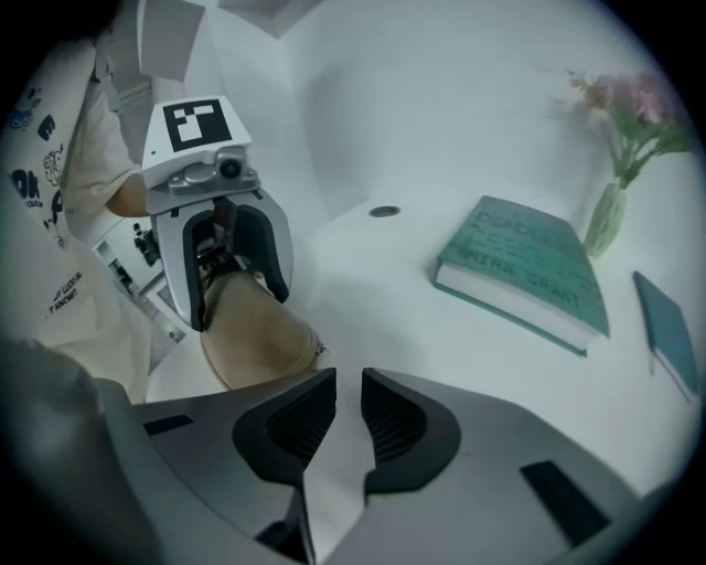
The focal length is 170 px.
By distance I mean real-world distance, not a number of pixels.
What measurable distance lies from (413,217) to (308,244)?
0.202m

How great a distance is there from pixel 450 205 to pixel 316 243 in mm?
285

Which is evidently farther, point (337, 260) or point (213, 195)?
point (337, 260)

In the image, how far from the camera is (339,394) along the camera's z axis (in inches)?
4.29

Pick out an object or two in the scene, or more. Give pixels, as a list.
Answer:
- tan glasses case (255, 344)

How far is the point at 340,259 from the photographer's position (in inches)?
9.29

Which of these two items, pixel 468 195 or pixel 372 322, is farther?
pixel 468 195

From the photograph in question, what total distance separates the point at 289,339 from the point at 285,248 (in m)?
0.087

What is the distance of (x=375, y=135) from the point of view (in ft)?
0.978

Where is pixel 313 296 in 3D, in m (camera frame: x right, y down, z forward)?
(-0.044, 0.012, 0.192)

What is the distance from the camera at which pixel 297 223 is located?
1.670 feet

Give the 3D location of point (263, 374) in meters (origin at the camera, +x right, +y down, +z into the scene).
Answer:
(-0.050, 0.050, 0.082)

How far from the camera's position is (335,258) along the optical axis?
241mm

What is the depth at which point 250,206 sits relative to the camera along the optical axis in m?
0.126

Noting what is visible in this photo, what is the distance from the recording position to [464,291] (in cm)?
13.4

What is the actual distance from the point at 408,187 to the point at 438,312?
13.21 inches

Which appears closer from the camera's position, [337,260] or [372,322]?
[372,322]

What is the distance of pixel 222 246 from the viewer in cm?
14.9
